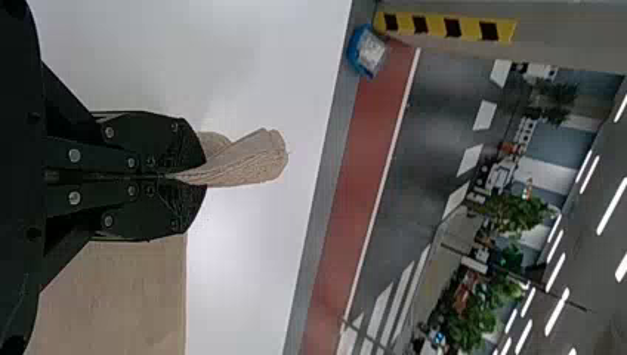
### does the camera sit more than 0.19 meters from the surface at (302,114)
yep

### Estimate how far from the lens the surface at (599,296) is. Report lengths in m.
5.239

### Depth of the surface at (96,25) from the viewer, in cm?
24.2

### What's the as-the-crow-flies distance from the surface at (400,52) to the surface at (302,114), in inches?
94.9

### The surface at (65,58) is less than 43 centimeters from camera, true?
yep

